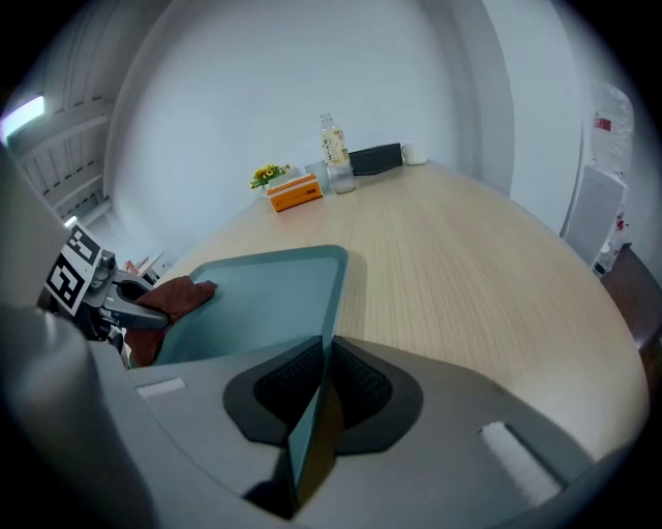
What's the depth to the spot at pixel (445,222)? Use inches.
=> The camera is 7.6 in from the spot at pixel (445,222).
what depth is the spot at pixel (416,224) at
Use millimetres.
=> Close to 209 mm.
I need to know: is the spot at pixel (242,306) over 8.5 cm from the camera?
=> yes
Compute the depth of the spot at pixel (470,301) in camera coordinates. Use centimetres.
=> The spot at pixel (470,301) sits about 10.3 cm away.
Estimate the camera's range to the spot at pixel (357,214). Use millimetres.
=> Looks like 288 mm.
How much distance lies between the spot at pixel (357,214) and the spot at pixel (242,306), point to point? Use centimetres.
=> Roughly 24.5 cm.
